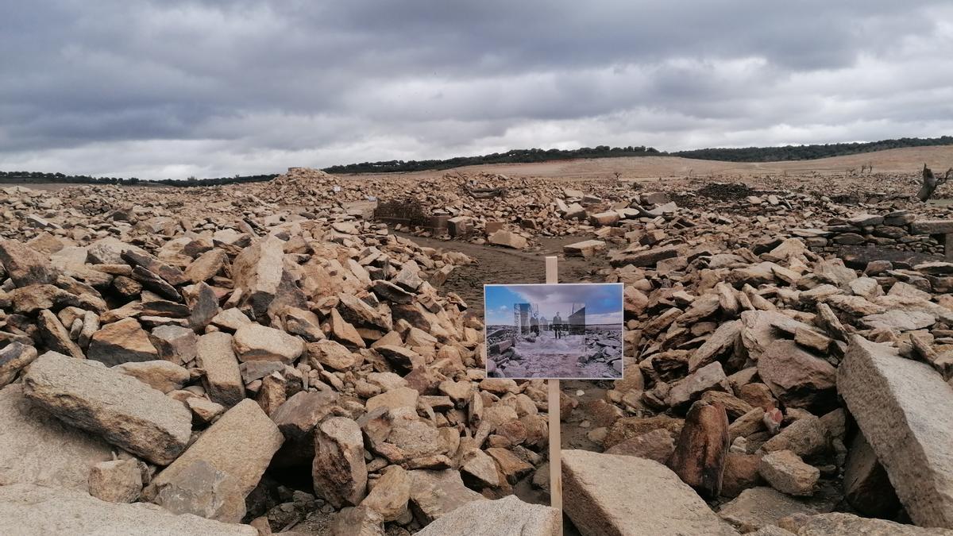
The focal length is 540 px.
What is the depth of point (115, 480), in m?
3.06
